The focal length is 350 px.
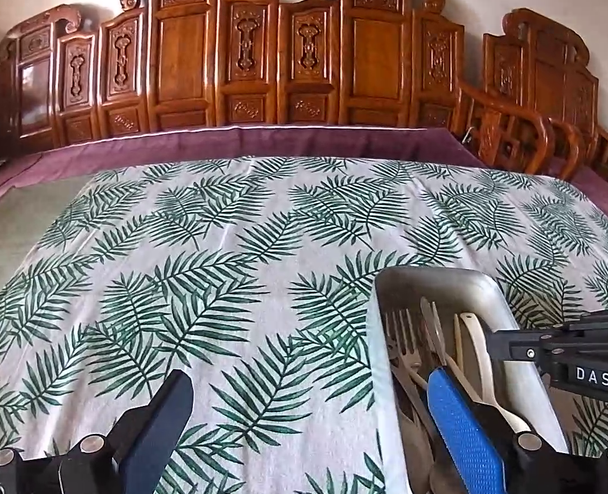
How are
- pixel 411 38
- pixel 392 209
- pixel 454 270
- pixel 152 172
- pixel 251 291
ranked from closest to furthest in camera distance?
pixel 454 270 → pixel 251 291 → pixel 392 209 → pixel 152 172 → pixel 411 38

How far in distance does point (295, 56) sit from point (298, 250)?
98.3 cm

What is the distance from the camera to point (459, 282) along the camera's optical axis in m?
0.300

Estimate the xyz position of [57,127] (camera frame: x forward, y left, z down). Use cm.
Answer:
(111.3, 102.6, -53.1)

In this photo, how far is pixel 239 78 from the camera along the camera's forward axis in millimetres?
1119

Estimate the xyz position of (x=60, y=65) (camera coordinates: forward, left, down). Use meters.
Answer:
(1.018, 0.998, -0.780)

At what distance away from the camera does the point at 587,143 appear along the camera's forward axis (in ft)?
3.897

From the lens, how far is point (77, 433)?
0.666ft

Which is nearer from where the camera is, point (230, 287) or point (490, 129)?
point (230, 287)

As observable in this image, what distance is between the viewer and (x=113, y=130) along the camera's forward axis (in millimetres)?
1152

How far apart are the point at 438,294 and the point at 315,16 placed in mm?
1152

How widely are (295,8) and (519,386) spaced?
1.283 metres

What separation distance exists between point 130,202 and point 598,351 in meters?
0.574

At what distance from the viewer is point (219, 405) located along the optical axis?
0.788 ft

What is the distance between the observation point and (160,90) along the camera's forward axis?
111.6cm

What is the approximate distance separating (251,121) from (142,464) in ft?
4.079

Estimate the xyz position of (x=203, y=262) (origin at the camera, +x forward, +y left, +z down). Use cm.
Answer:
(37.8, 11.3, 1.6)

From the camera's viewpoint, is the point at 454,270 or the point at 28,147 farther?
the point at 28,147

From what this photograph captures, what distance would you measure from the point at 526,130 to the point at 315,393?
3.063 feet

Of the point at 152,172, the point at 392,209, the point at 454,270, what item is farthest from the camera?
the point at 152,172

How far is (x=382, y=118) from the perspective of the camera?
119.5 cm

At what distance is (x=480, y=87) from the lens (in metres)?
1.179

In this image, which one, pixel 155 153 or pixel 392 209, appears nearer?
pixel 392 209
